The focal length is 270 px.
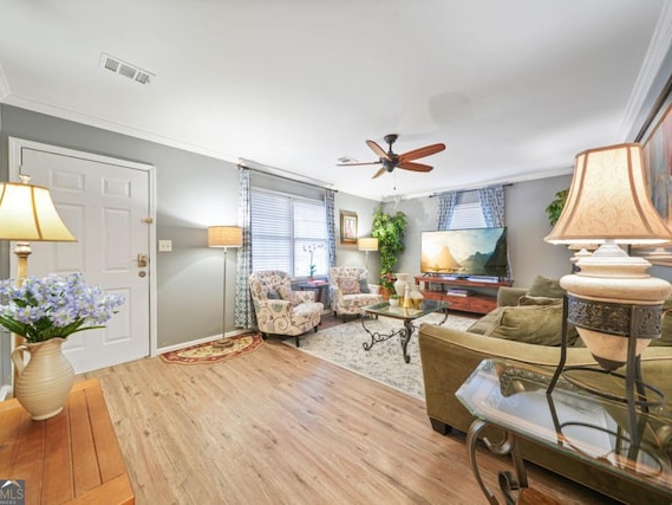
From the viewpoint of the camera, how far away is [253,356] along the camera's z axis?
295 cm

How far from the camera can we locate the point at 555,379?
3.47 ft

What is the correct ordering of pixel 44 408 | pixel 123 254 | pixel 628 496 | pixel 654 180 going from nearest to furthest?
pixel 44 408 < pixel 628 496 < pixel 654 180 < pixel 123 254

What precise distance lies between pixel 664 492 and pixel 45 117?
4130 millimetres

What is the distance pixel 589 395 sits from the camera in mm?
1087

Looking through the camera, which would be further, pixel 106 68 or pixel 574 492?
pixel 106 68

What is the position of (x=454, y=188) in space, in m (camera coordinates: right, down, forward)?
(2.27, -1.23, 5.36)

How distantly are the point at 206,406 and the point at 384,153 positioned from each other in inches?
108

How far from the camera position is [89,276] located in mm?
2536

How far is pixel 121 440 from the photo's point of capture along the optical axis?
1.64 m

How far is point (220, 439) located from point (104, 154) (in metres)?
2.83

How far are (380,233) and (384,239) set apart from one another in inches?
6.0

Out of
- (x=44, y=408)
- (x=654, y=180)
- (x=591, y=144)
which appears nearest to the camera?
(x=44, y=408)

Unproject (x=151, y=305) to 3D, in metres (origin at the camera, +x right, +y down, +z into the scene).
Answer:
(-2.02, 0.58, 2.91)

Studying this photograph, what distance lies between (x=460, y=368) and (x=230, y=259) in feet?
9.82

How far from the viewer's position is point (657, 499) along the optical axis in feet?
3.73

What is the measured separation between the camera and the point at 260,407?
6.63ft

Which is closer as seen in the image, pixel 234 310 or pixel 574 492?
pixel 574 492

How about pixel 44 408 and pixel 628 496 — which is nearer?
pixel 44 408

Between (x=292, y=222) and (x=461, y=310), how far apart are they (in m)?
3.38

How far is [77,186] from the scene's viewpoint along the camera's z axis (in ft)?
8.13

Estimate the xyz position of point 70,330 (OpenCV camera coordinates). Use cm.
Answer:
(-93, 27, 93)

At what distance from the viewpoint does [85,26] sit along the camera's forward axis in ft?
5.07
